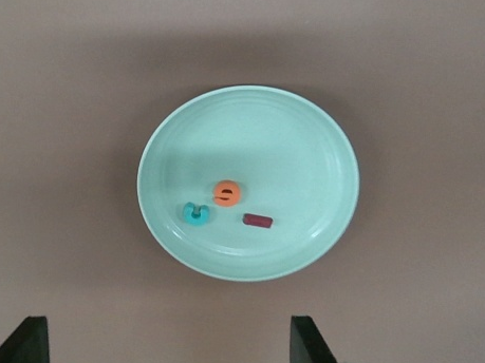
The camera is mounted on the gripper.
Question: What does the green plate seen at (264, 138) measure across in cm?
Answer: 19.5 centimeters

